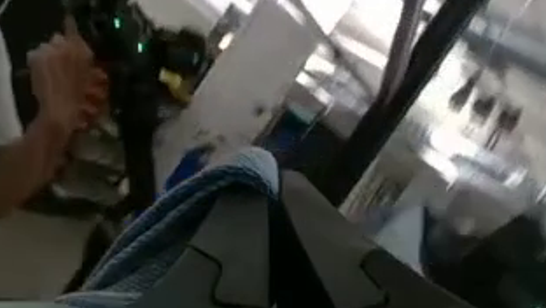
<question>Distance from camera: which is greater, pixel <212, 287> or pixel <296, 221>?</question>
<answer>pixel <296, 221></answer>
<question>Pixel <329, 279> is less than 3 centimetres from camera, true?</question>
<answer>No</answer>
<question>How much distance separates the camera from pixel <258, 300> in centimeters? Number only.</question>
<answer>6.4</answer>
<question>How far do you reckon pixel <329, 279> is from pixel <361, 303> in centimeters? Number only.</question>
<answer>0.6</answer>
